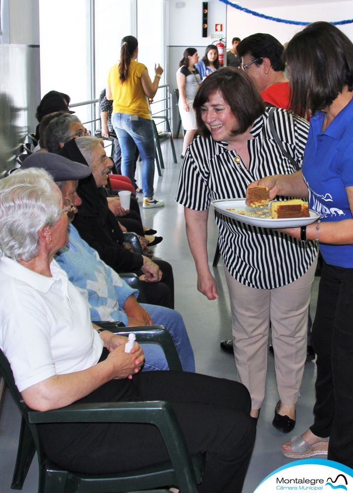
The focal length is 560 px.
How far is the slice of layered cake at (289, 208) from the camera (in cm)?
174.0
